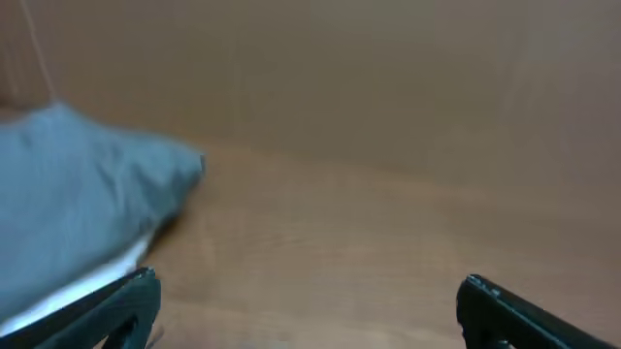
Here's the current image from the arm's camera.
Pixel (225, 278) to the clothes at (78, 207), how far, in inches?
6.0
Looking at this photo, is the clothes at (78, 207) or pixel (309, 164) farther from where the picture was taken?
pixel (309, 164)
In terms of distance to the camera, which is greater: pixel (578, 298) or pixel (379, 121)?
pixel (379, 121)
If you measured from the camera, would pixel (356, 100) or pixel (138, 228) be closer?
pixel (138, 228)
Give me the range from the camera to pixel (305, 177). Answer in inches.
22.1
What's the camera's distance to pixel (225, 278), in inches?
13.1
